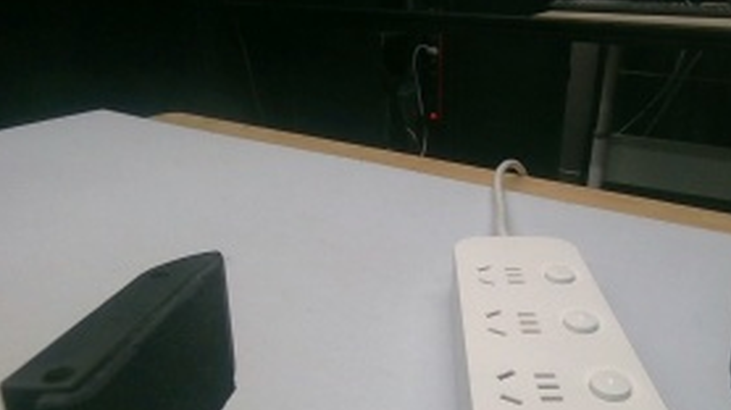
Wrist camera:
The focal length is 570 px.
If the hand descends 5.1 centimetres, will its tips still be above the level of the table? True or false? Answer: True.
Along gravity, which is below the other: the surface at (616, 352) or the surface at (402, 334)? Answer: The surface at (402, 334).
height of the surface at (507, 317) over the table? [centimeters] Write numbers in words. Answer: Three centimetres.
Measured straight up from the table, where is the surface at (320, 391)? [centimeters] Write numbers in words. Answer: Zero centimetres.
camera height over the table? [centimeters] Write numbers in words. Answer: Seventeen centimetres.
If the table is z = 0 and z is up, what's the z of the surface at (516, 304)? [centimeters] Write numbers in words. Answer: Three centimetres.
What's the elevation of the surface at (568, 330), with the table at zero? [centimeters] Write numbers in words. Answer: Three centimetres.
